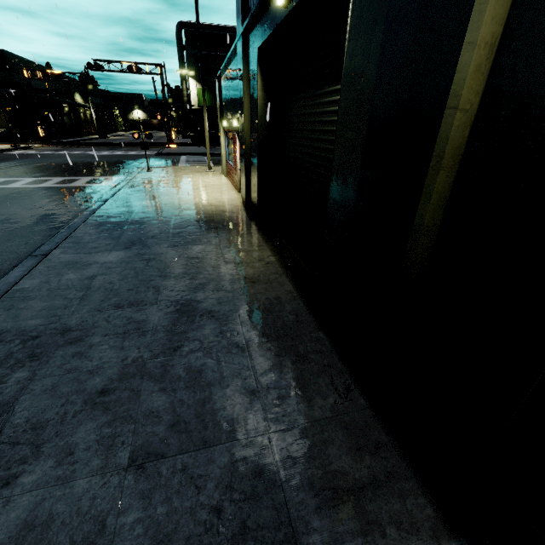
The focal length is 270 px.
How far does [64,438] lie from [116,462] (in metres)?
0.61

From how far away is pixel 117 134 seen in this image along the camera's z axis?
79.5 m

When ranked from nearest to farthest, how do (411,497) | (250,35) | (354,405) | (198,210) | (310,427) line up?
1. (411,497)
2. (310,427)
3. (354,405)
4. (250,35)
5. (198,210)

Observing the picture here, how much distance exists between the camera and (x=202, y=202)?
10.6 m

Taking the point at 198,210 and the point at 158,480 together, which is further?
the point at 198,210

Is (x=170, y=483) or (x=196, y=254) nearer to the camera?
(x=170, y=483)

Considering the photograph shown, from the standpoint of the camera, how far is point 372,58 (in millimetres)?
2764

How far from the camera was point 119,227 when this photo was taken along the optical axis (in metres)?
7.74

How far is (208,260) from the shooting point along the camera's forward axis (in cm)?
600

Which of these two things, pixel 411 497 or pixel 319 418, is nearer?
pixel 411 497

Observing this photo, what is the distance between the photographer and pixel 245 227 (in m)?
8.00

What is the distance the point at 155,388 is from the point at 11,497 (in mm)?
1259

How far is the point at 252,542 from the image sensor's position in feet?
6.36

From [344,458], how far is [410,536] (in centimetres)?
63

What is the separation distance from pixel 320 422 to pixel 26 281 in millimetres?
5671

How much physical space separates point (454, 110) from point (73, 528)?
12.9 ft

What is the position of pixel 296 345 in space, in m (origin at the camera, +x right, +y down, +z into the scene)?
(0.33, 0.99, 3.71)

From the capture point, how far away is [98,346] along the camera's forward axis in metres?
3.61

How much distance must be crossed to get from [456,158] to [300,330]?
109 inches

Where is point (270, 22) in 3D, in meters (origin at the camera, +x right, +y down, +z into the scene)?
(-0.04, -5.28, 5.76)

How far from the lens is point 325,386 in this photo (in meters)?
3.13

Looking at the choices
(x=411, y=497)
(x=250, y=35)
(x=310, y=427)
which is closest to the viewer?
(x=411, y=497)

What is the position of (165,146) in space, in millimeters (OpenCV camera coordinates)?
(-14437, -16968, 36812)
